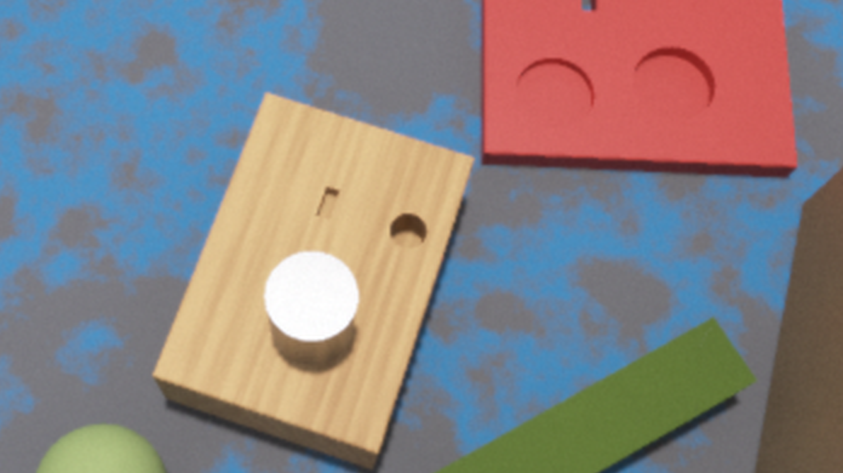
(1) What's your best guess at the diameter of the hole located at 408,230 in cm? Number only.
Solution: 1.1
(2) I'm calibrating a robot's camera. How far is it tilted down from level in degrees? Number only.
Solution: 69
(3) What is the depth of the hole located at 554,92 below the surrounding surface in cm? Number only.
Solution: 0.4
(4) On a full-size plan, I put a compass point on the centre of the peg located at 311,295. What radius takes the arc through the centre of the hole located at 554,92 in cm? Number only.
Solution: 11.1
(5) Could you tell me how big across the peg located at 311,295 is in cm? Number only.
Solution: 2.3
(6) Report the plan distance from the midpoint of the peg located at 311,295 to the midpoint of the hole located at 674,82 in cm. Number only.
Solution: 14.2
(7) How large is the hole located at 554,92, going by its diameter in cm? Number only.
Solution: 2.5
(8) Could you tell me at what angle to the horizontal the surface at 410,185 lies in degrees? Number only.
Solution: 0
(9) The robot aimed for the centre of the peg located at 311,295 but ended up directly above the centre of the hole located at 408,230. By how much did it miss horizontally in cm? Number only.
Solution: 3.8
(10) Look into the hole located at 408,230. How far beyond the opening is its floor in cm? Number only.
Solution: 1.3
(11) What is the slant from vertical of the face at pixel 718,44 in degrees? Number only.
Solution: 90
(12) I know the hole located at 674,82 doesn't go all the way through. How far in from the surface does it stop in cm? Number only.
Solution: 0.6
